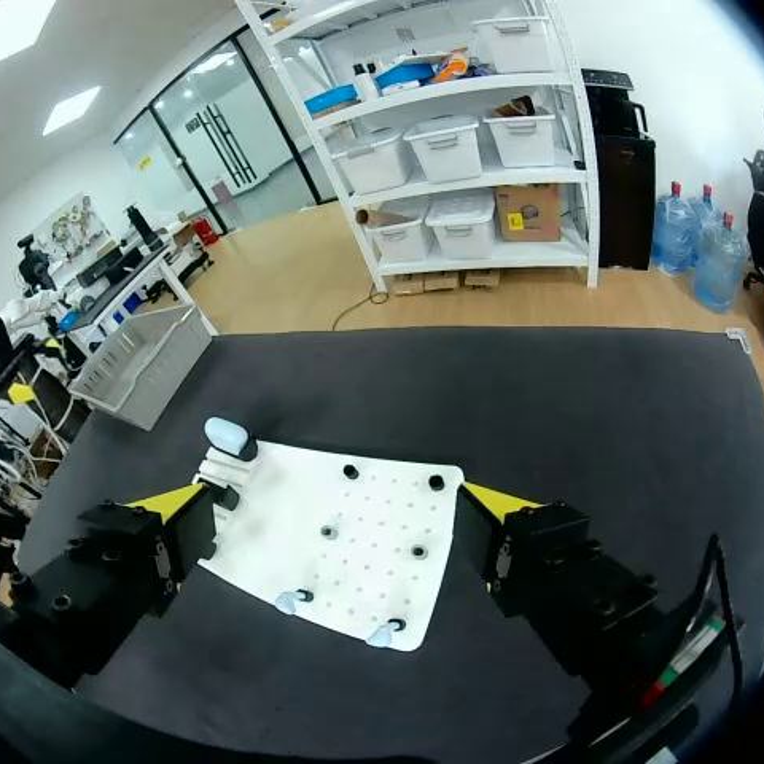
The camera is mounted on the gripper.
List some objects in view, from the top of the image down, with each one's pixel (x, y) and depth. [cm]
- white storage bin: [521, 140]; 95.7 cm
- white storage bin: [444, 147]; 104.9 cm
- white storage bin: [376, 159]; 122.8 cm
- white metal shelf: [495, 174]; 108.9 cm
- cardboard box: [526, 214]; 128.5 cm
- white storage bin: [462, 223]; 131.6 cm
- white storage bin: [413, 241]; 153.7 cm
- white metal shelf: [570, 250]; 125.8 cm
- cardboard box: [478, 277]; 154.0 cm
- cardboard box: [451, 279]; 162.5 cm
- cardboard box: [403, 285]; 176.0 cm
- gray plastic crate: [134, 376]; 66.6 cm
- light blue plastic part: [231, 438]; 32.2 cm

